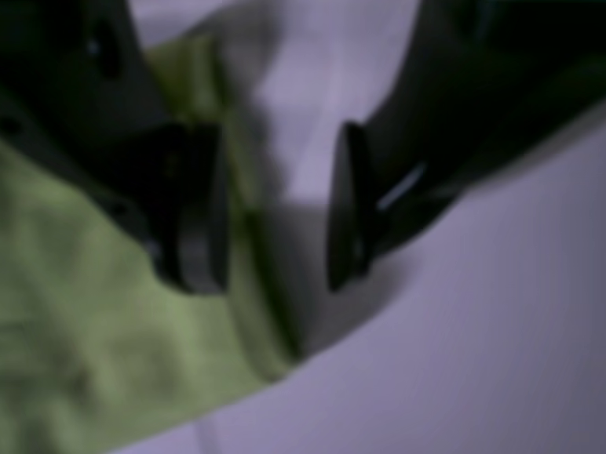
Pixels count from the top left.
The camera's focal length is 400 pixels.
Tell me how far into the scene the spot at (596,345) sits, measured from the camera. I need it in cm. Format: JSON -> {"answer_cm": 14.3}
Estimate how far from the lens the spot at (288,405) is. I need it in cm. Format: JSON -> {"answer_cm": 14.4}
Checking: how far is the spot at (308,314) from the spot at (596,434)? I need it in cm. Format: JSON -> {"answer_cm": 9.5}
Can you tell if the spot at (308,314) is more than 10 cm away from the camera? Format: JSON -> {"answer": true}
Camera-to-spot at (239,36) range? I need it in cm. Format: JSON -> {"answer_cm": 17.0}
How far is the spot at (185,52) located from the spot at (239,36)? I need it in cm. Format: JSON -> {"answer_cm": 2.4}
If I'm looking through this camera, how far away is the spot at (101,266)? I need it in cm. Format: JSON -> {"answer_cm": 15.5}
